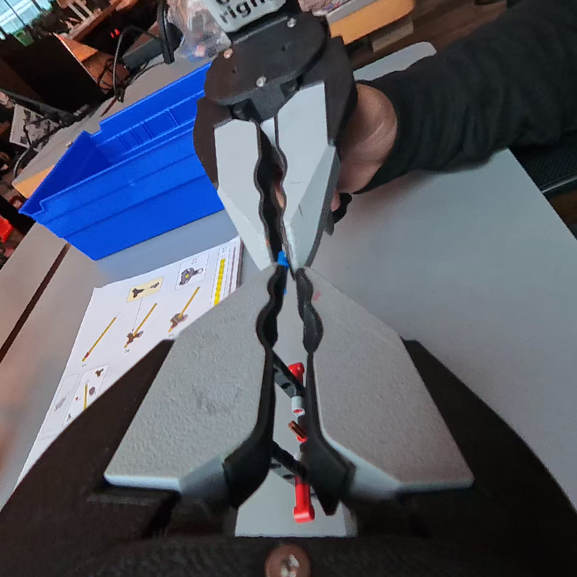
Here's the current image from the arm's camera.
From this vantage point, how far off is the surface at (461, 508)? Use mm.

Somewhere near 58 mm.

From this vantage point, how far off is the surface at (407, 509)? Use mm.

Somewhere near 59 mm.

From this vantage point, how far off is the surface at (242, 128)? Use mm.

Somewhere near 203 mm.

From this vantage point, how far off is the surface at (355, 513)? Use mm.

Somewhere near 71 mm.

From this vantage point, how far off is the surface at (467, 209)? Use mm.

Somewhere near 298 mm.

